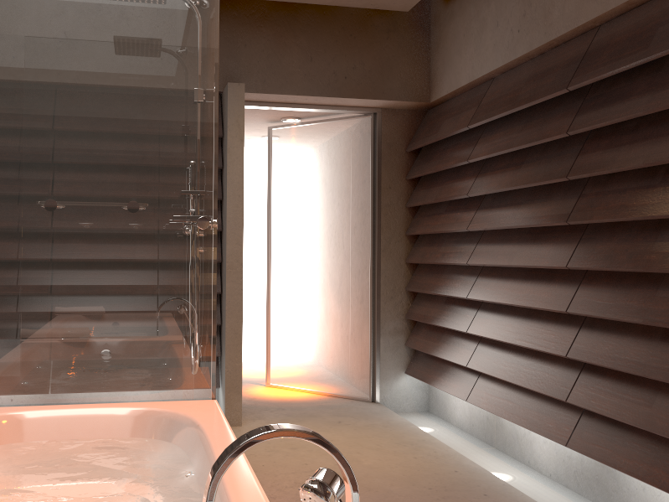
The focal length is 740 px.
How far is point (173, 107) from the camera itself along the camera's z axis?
99.6 inches

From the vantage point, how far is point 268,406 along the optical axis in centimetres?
490

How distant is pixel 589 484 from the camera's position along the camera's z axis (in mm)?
3341

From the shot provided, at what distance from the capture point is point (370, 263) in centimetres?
508

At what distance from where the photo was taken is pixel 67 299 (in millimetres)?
2440

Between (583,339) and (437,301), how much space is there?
163 centimetres

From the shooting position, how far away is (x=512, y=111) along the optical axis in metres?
3.68

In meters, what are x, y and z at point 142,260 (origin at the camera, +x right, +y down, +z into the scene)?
(-0.65, 0.03, 2.50)

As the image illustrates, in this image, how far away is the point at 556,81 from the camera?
132 inches

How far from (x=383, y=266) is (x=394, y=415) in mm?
1001

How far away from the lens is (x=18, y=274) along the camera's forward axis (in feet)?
7.88

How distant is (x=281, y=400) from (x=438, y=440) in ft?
4.55

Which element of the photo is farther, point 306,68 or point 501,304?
point 306,68

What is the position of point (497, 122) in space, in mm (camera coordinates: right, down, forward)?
(879, -691, 4039)

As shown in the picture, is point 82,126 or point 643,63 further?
point 643,63

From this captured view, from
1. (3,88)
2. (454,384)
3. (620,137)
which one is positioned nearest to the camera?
(3,88)

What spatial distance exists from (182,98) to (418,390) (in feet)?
10.4

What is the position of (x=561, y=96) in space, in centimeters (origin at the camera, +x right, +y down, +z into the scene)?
(104, -71, 346)

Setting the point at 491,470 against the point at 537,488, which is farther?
the point at 491,470

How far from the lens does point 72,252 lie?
244 centimetres

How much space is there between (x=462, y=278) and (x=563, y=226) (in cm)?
101

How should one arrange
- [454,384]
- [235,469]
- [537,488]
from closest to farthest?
[235,469] < [537,488] < [454,384]

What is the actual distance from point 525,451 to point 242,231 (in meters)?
1.95
